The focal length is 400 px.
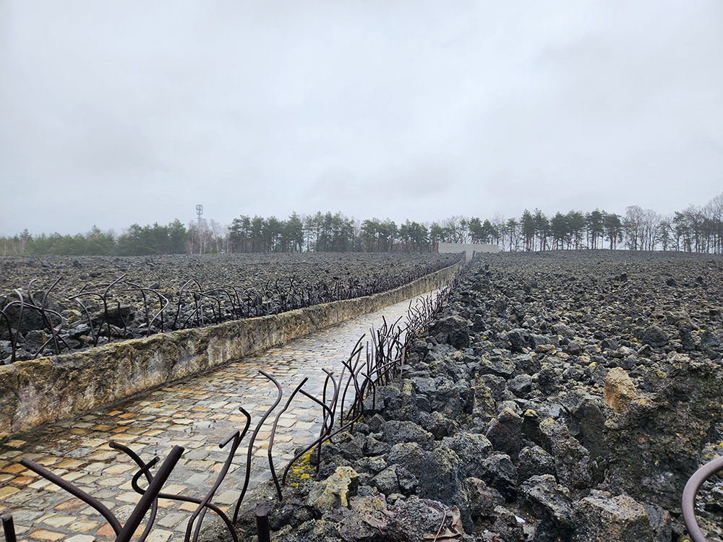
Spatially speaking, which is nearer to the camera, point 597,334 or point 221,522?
point 221,522

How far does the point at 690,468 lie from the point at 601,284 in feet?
47.4

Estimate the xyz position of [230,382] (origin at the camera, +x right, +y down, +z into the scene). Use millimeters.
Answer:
(-1611, 1379, 4996)

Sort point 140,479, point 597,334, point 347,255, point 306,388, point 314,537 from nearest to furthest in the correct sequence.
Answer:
1. point 314,537
2. point 140,479
3. point 306,388
4. point 597,334
5. point 347,255

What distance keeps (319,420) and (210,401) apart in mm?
1284

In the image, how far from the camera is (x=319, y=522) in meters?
1.82

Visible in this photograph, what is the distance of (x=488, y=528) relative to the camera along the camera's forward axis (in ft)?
6.57

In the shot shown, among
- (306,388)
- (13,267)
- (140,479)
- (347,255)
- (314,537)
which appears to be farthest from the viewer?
(347,255)

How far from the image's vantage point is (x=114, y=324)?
5668mm

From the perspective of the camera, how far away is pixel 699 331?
580 cm

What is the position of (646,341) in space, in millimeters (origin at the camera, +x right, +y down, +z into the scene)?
(3989, 988, 5676)

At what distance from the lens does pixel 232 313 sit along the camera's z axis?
22.7ft

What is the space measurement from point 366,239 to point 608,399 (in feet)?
229

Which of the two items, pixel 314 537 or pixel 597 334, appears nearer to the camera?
pixel 314 537

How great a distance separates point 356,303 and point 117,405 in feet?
27.5

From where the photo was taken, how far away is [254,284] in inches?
587

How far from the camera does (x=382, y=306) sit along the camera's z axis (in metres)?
15.0

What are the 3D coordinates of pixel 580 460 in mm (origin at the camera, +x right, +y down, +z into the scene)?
(1261, 1094, 2334)

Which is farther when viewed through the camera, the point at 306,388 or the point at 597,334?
the point at 597,334

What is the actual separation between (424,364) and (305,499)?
8.88ft

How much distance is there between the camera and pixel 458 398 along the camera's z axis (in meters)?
3.37

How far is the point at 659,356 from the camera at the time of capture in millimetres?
4836

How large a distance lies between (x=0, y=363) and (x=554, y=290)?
13.9 meters
